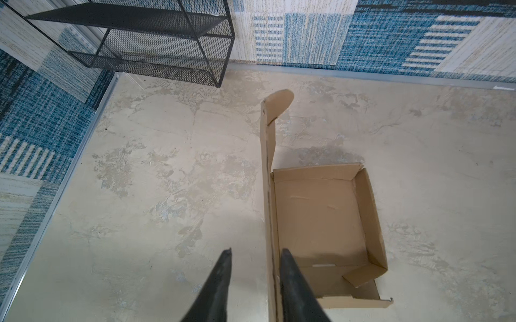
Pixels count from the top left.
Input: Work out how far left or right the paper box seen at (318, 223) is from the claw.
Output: right 0.119 m
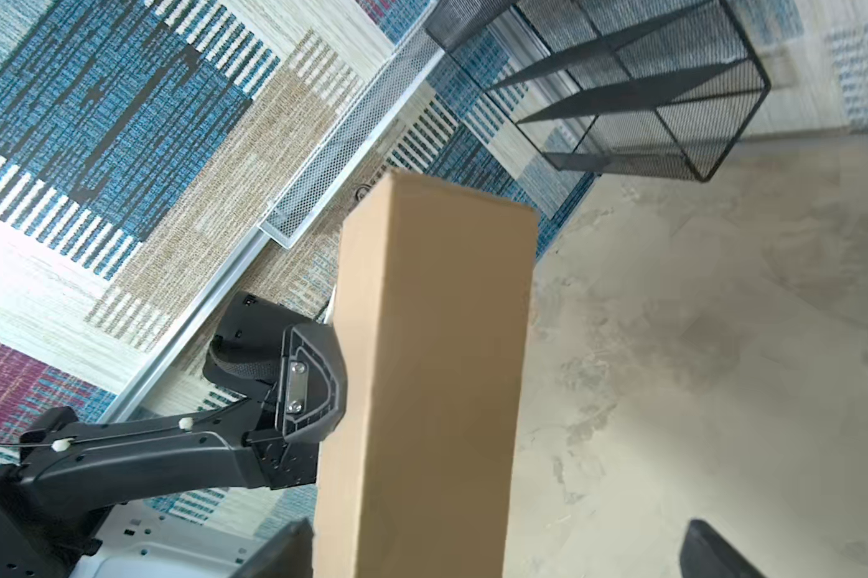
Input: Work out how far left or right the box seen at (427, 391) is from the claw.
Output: left 0.019 m
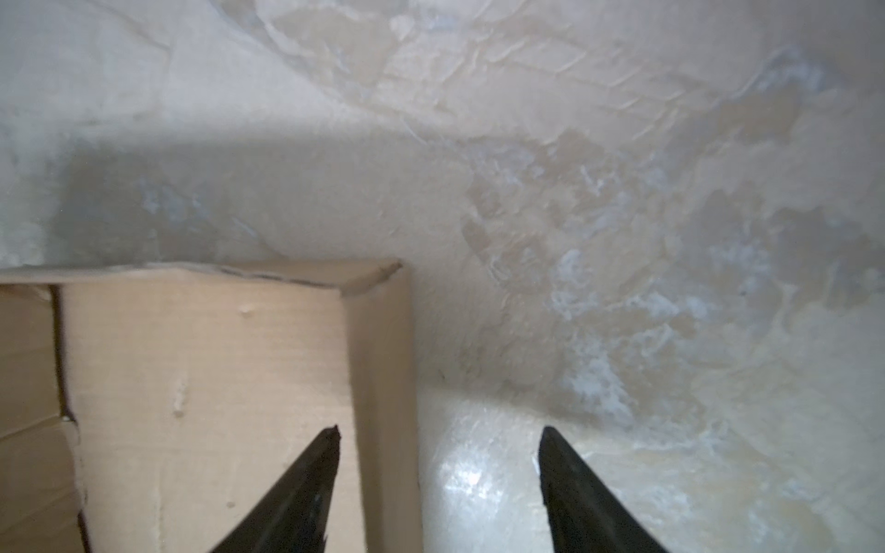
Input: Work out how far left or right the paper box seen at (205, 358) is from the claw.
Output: left 0.087 m
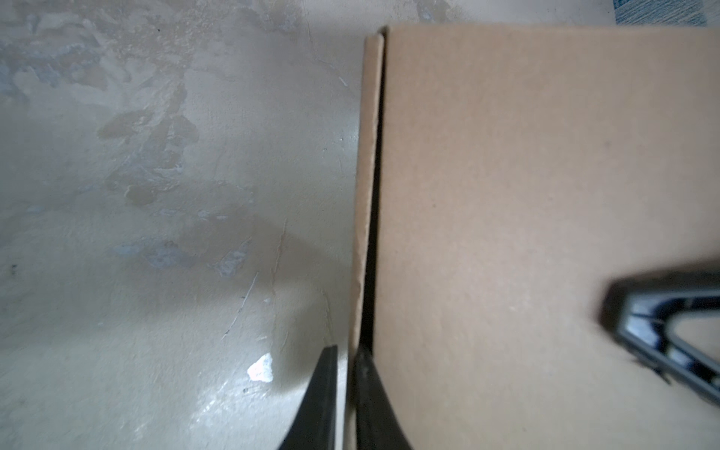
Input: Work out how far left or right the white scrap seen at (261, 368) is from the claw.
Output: left 0.055 m
